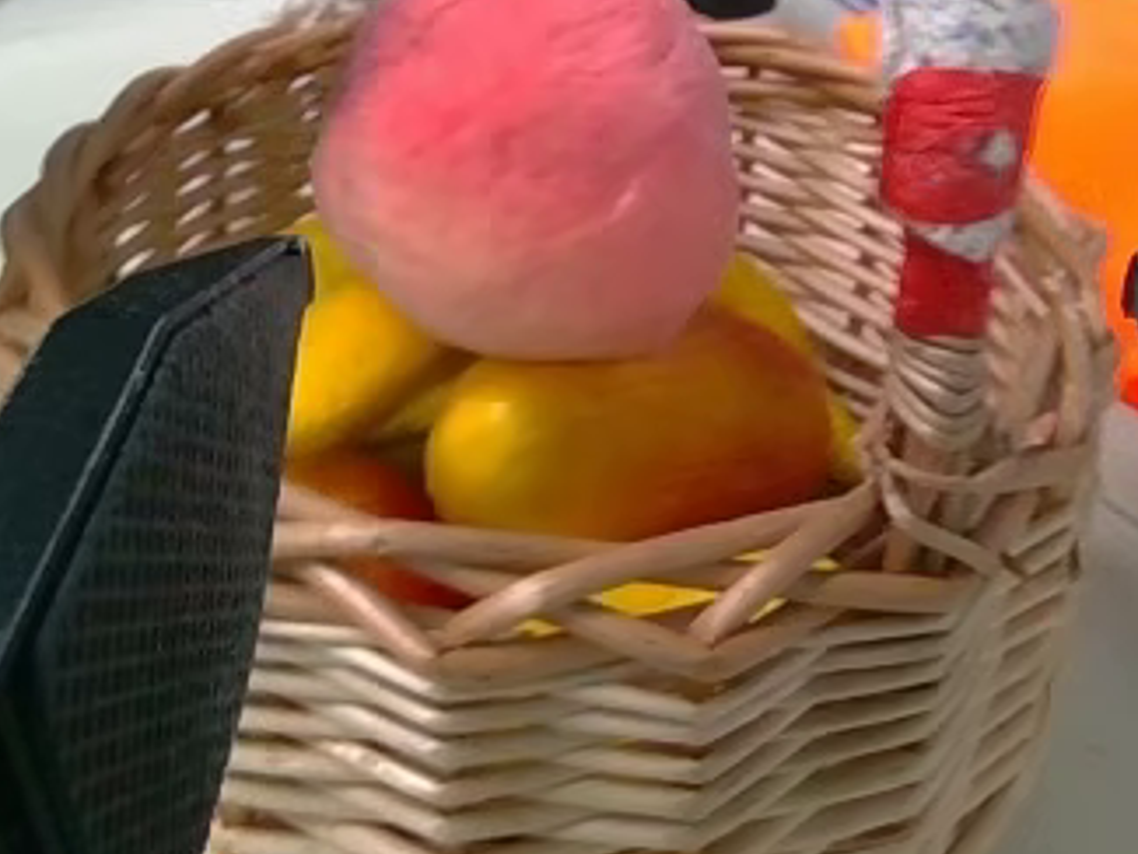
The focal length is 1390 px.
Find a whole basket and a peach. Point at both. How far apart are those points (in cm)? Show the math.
Whole basket: at (544, 827), depth: about 17.4 cm
Peach: at (526, 148), depth: about 20.4 cm
Difference across the image: about 8.8 cm
Depth difference = 20.4 - 17.4 = 3.0 cm
Distance = sqrt(difference across the image^2 + depth difference^2) = sqrt(8.8^2 + 3.0^2) = 9.3 cm
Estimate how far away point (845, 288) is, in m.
0.32
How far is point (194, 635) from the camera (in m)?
0.08
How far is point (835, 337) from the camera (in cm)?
32.7
